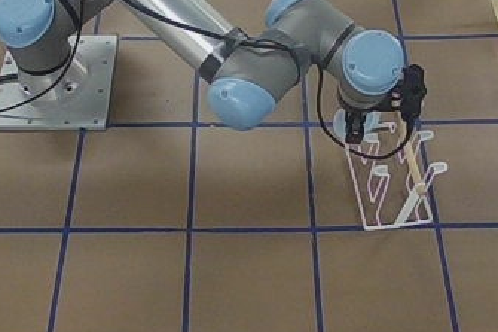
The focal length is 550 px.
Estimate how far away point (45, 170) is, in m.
1.12
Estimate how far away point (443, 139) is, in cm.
115.5
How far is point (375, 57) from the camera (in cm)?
68.4
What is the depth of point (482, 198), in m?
1.09
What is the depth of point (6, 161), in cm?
113.8
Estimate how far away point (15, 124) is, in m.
1.17
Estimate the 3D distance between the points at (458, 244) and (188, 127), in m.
0.59
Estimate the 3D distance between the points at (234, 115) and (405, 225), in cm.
53.4
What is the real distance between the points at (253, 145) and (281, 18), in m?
0.46
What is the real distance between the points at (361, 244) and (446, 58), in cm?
50.8
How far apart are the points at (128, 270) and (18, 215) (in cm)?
25.4
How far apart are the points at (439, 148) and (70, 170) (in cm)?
76.5
